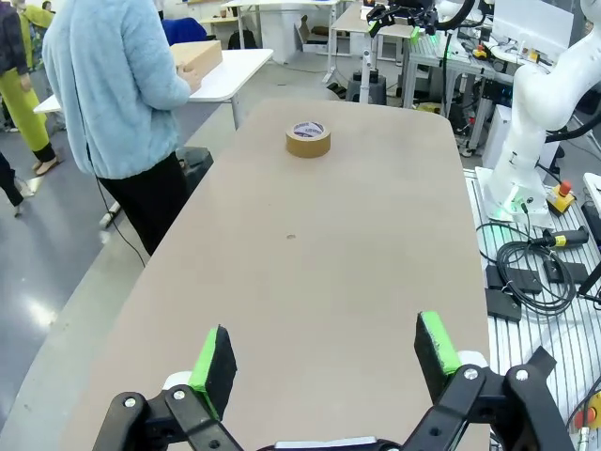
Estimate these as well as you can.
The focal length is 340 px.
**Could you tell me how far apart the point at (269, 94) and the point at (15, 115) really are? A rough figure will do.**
237cm

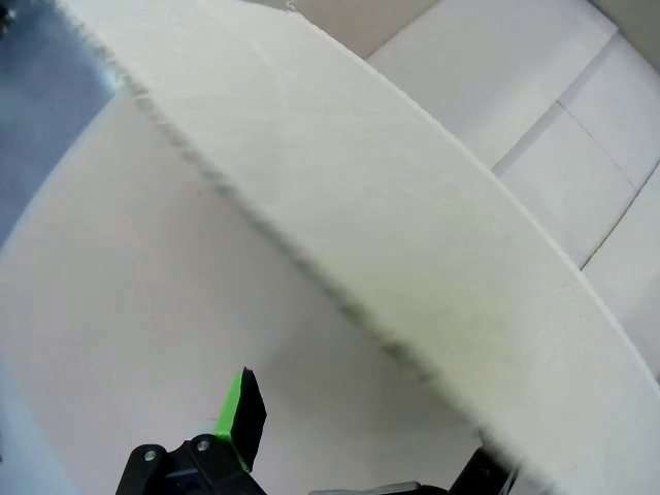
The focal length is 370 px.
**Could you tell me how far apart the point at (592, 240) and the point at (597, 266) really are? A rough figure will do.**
2cm

